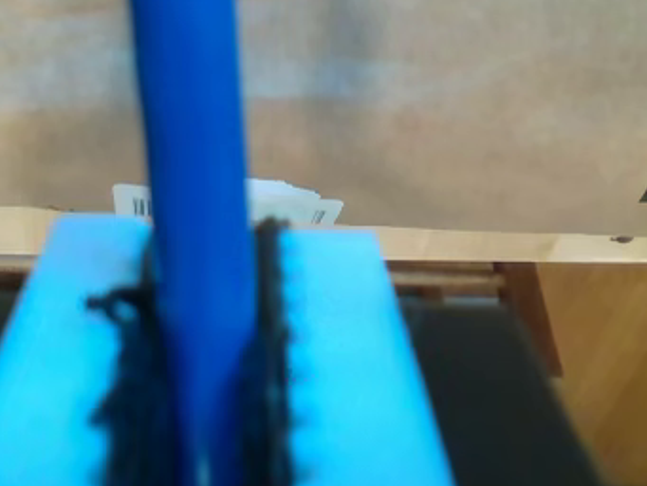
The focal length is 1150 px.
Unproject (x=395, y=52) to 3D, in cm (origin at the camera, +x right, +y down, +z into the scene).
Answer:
(2.0, -5.4, 33.3)

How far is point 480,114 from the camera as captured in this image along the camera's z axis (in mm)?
349

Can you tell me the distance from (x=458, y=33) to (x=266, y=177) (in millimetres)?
74

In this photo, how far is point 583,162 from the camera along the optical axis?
367mm

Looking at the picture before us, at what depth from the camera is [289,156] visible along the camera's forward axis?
0.353m

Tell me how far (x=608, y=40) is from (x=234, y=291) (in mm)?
271

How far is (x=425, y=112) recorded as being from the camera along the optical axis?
0.346 m

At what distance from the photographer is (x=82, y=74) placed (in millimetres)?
330

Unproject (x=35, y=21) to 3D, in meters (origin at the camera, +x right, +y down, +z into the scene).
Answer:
(-0.080, -0.061, 0.317)

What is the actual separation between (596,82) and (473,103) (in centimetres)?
3.6

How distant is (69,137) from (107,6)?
49 mm

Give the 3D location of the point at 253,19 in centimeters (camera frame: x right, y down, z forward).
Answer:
(-2.0, -6.2, 32.4)

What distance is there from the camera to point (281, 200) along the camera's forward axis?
37.1 cm

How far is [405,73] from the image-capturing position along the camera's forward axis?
0.337 metres

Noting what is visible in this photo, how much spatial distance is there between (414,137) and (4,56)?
123mm

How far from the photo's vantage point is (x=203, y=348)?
3.63 inches

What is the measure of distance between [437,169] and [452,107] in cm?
2.5

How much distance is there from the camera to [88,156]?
356 mm
